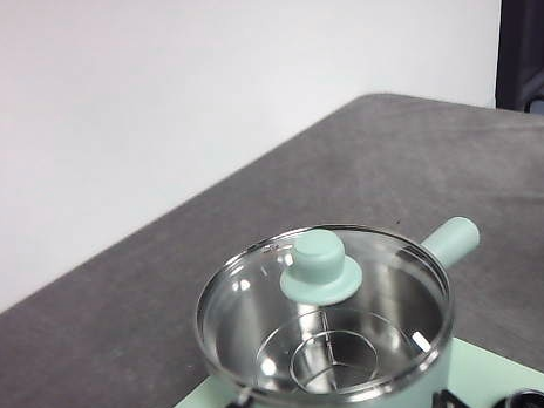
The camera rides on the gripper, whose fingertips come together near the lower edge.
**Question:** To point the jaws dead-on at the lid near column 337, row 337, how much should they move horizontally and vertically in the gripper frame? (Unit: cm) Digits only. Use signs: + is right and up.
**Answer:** [-1, -10]

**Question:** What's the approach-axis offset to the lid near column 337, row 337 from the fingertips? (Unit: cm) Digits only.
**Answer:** 22

